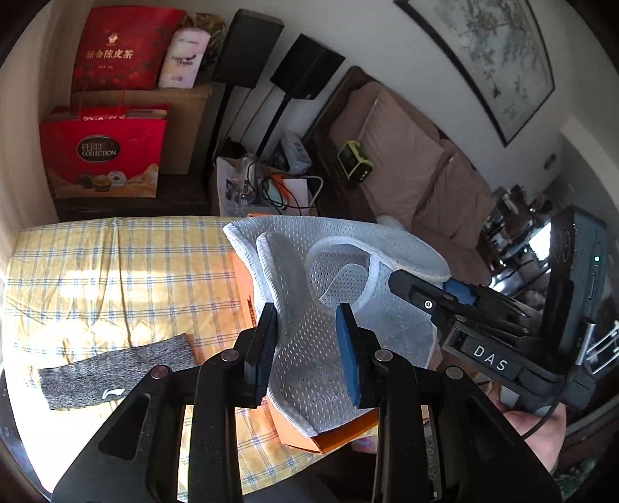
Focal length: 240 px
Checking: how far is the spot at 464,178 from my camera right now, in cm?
122.7 centimeters

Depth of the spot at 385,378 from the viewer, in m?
0.069 meters

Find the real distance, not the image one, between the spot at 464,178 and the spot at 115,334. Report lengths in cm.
168.4 centimeters

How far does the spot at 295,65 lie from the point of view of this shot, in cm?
61.2 centimeters

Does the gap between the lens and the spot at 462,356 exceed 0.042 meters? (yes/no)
yes

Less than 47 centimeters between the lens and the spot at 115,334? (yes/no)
yes

